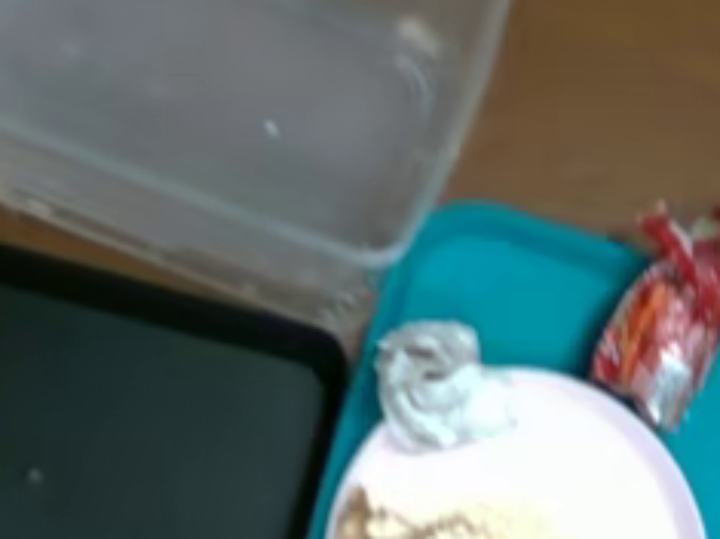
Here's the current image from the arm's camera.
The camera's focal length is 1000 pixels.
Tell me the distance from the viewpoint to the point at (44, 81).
Around 55.4 cm.

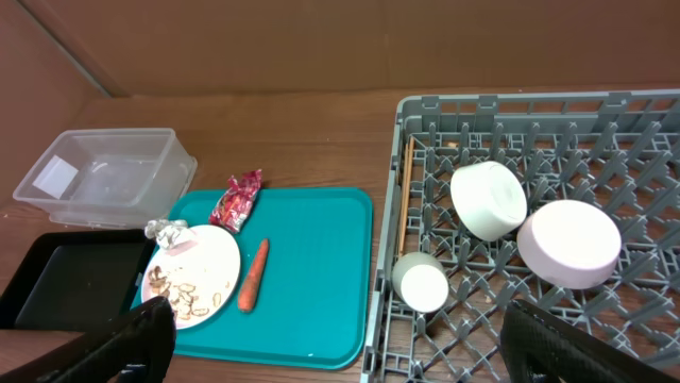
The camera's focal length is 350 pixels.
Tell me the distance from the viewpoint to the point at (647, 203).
Around 51.9 cm.

